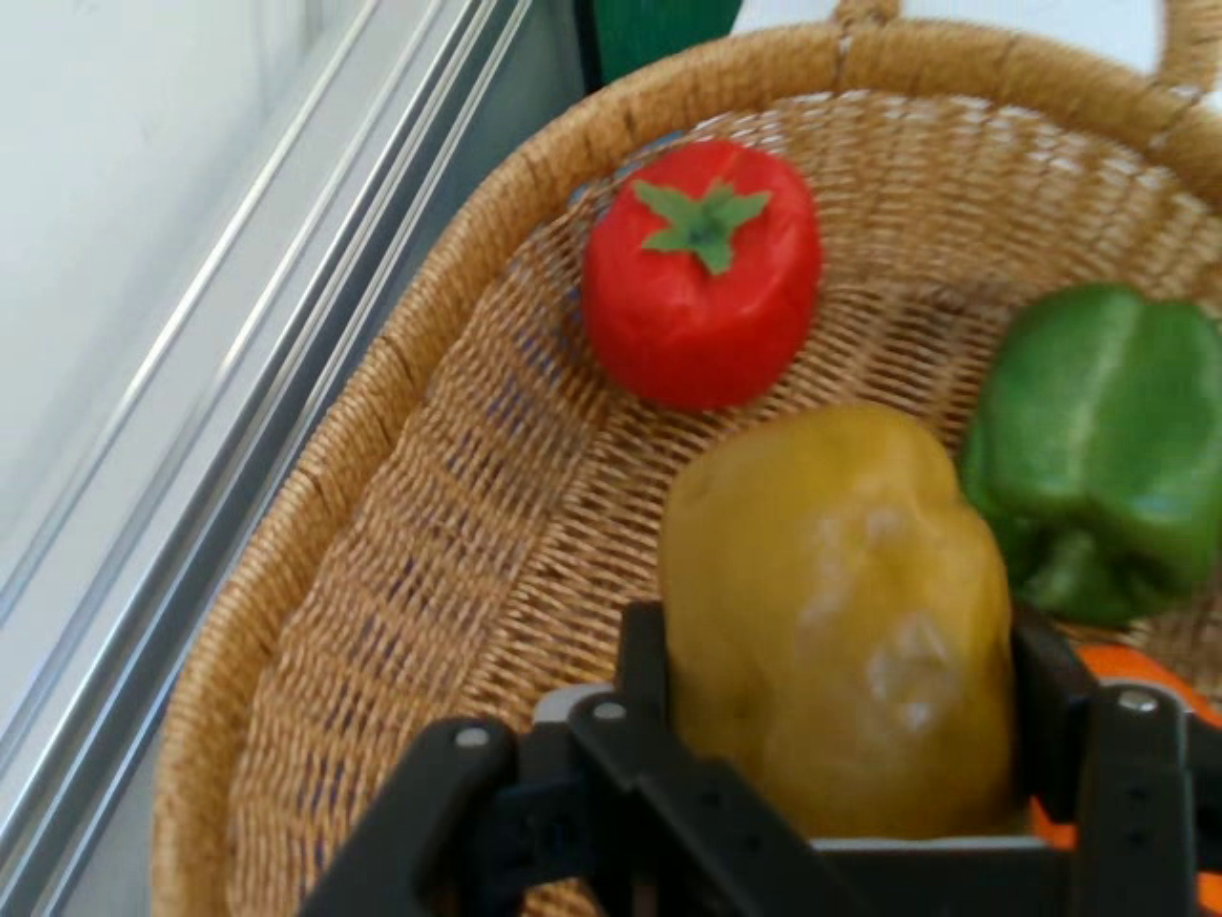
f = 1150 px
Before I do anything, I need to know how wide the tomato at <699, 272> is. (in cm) about 6.6cm
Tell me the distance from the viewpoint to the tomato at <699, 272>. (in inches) about 12.4in
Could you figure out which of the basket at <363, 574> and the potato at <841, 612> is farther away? the basket
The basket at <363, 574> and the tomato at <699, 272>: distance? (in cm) about 12.5cm
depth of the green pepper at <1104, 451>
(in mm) about 280mm
